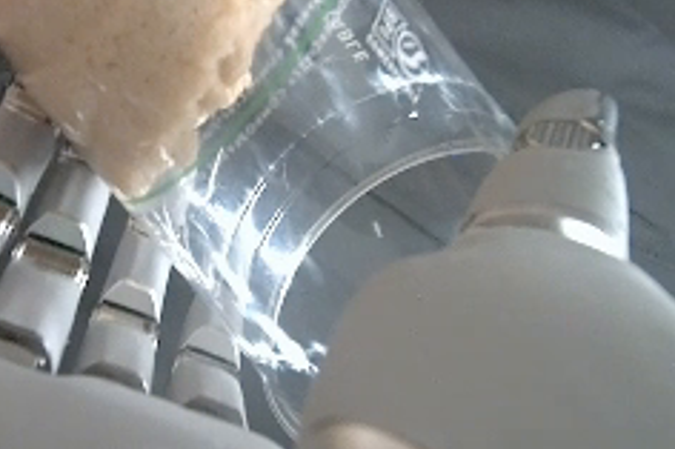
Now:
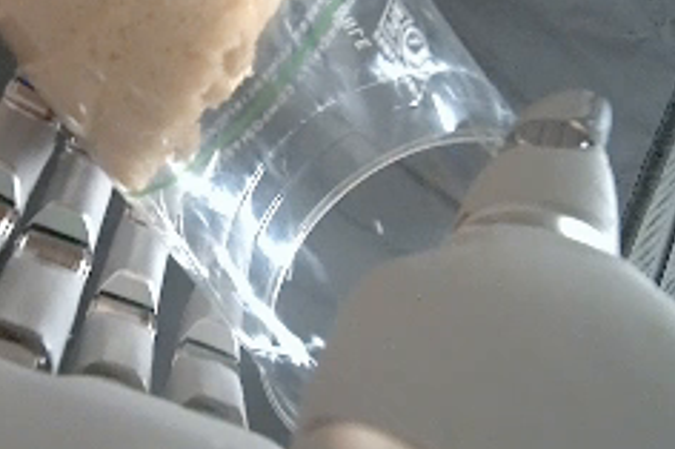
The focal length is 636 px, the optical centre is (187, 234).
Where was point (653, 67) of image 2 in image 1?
out of view
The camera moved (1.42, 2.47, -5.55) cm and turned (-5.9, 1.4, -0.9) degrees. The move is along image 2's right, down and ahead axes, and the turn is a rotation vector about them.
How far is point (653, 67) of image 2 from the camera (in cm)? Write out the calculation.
In image 1: out of view, so can't triangulate
Depth by eye: about 82.5 cm
